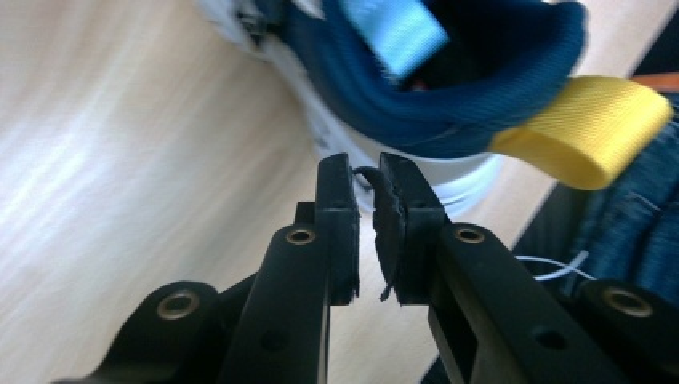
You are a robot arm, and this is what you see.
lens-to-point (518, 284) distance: 2.5 inches
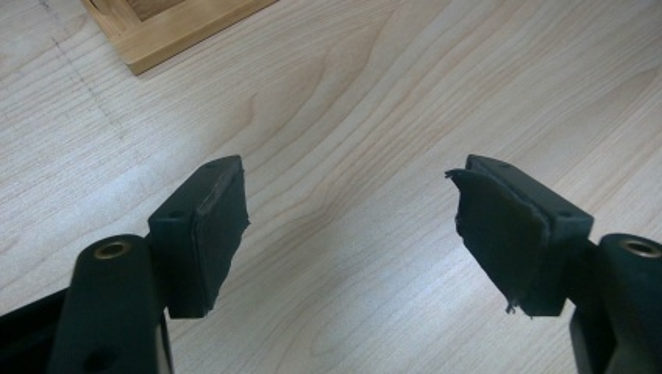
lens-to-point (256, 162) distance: 7.3 inches
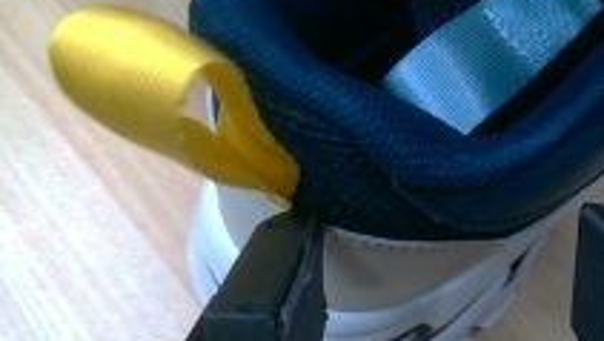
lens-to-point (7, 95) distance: 8.7 inches
